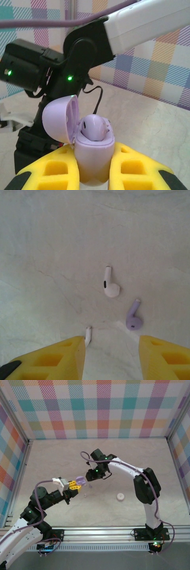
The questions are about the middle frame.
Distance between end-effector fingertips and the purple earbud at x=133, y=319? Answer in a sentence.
The gap between the jaw tips and the purple earbud at x=133, y=319 is about 71 millimetres.
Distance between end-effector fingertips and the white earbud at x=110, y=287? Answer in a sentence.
The gap between the jaw tips and the white earbud at x=110, y=287 is about 76 millimetres.
